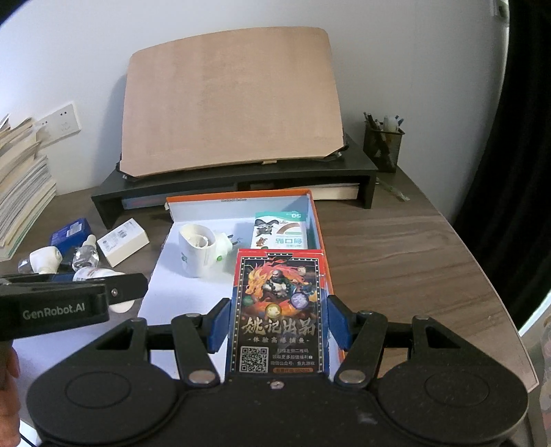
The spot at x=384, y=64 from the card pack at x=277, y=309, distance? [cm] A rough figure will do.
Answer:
Somewhere around 58 centimetres.
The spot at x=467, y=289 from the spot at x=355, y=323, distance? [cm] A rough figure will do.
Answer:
Somewhere around 30 centimetres.
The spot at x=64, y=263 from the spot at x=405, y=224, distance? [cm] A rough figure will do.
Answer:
Somewhere around 58 centimetres.
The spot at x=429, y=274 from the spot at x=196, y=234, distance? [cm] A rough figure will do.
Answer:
Somewhere around 32 centimetres.
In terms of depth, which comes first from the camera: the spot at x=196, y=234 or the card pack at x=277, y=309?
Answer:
The closer one is the card pack at x=277, y=309.
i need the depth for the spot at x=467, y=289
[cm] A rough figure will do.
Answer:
About 28 centimetres.
